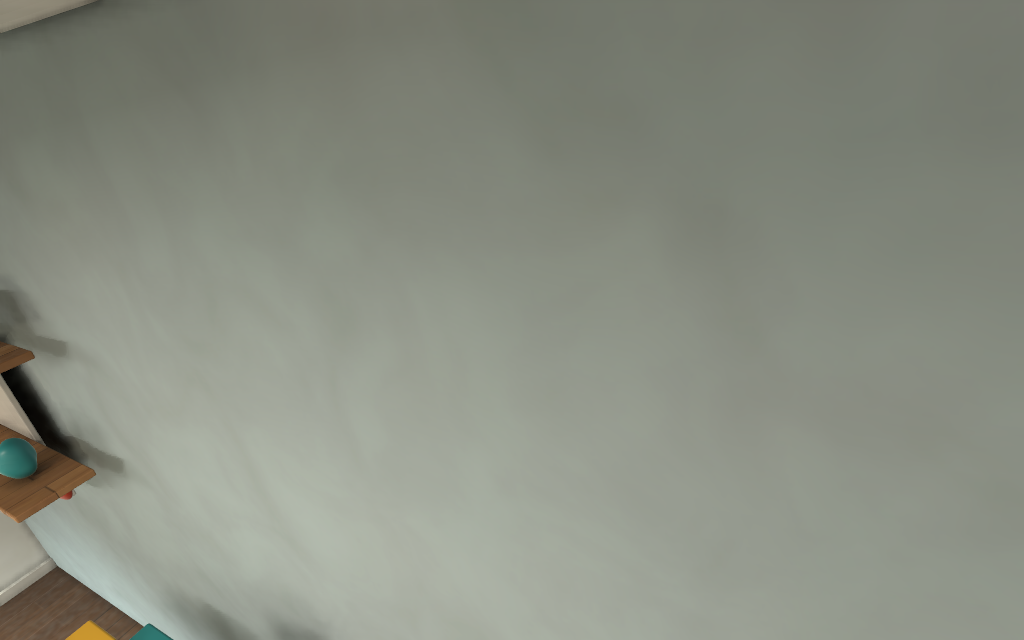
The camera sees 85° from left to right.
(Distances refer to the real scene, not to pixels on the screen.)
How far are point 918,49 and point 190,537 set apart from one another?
88.91 inches

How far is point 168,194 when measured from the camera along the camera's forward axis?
1034mm

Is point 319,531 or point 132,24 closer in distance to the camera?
point 132,24

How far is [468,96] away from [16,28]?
3.243ft

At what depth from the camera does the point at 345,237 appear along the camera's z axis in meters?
0.852

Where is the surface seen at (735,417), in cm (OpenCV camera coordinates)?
(26.4, 11.5, 66.1)

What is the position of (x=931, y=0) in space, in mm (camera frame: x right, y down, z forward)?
(314, -239, 419)

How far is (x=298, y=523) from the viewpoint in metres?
1.419

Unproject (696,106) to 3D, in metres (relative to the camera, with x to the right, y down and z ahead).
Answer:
(0.175, -0.202, 0.530)

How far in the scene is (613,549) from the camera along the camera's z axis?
87.4 centimetres

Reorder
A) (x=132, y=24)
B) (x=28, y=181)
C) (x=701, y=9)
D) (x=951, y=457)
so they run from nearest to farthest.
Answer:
(x=701, y=9), (x=951, y=457), (x=132, y=24), (x=28, y=181)

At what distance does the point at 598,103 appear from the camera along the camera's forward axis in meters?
0.574

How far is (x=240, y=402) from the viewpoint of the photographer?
4.175ft

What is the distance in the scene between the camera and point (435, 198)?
2.405 feet

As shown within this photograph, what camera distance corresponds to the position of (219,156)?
91.2cm

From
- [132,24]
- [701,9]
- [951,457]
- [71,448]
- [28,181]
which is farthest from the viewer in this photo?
[71,448]

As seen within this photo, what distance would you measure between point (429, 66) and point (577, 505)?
65.2cm

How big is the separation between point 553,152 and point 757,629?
2.364 ft

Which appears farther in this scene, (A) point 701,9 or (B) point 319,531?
(B) point 319,531

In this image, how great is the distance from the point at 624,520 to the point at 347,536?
76.3 cm

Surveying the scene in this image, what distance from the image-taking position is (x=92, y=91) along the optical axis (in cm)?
100.4

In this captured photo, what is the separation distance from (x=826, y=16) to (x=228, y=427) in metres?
1.408
